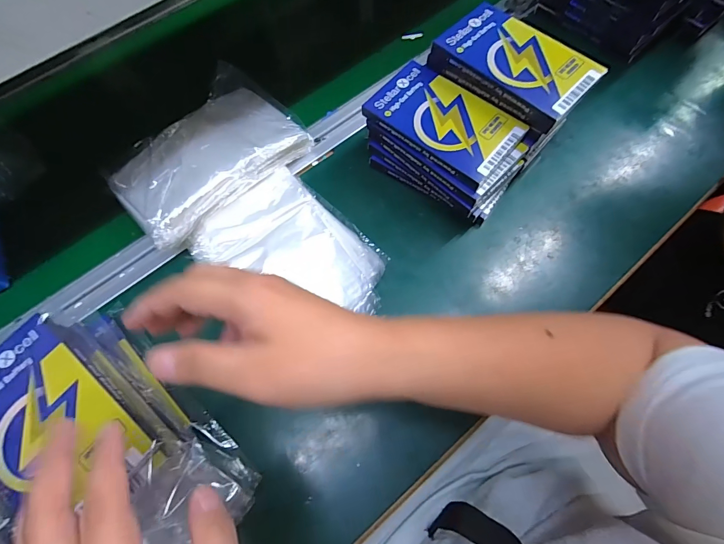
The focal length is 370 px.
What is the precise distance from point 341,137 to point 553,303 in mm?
280

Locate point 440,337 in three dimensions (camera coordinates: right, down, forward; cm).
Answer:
(4.4, 3.6, 20.5)

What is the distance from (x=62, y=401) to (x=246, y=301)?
0.167 metres

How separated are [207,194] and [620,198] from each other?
40.0 centimetres

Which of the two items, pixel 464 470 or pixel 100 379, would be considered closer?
pixel 100 379

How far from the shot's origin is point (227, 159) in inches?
13.58

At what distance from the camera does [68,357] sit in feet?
0.802

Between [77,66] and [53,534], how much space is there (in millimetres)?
550

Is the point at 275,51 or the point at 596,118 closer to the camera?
the point at 596,118

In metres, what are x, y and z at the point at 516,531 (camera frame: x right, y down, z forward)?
(0.124, 0.208, 0.298)

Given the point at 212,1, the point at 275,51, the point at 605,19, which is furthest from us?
the point at 275,51

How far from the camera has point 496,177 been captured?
1.065 ft

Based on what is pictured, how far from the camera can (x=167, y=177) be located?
0.341 metres

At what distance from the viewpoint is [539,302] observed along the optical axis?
1.105 ft

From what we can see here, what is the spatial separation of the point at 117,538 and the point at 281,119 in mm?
360

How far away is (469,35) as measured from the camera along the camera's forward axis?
1.088ft

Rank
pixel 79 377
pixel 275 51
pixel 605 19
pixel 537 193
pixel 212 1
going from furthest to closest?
pixel 275 51 > pixel 212 1 > pixel 605 19 > pixel 537 193 > pixel 79 377

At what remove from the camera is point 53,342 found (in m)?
0.249

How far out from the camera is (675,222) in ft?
1.176

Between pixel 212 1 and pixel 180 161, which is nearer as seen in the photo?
pixel 180 161

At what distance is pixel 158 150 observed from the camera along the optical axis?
0.359 meters

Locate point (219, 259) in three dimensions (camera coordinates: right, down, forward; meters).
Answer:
(-0.131, -0.012, 0.334)

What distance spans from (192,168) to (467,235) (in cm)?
27.2
